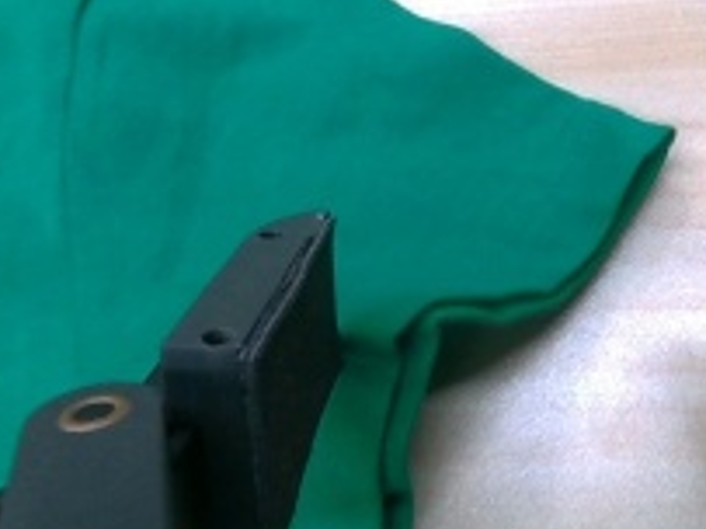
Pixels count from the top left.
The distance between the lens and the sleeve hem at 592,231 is 5.2 inches.
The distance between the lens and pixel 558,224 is 5.3 inches.
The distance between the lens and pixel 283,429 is 3.2 inches.
